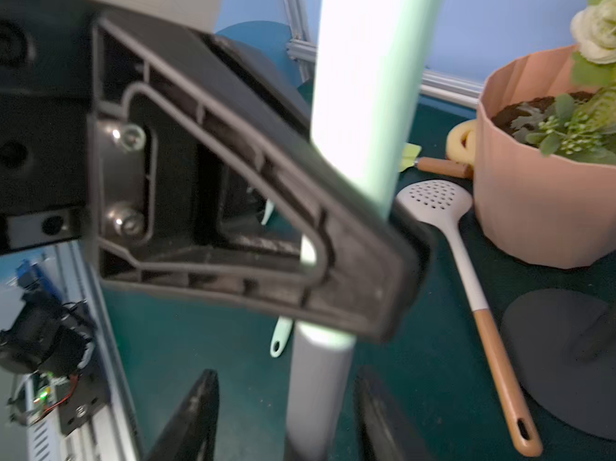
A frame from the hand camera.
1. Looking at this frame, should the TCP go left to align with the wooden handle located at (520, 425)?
No.
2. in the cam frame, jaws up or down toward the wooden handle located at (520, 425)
Down.
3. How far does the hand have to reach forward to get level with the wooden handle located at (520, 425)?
Roughly 0.121m.
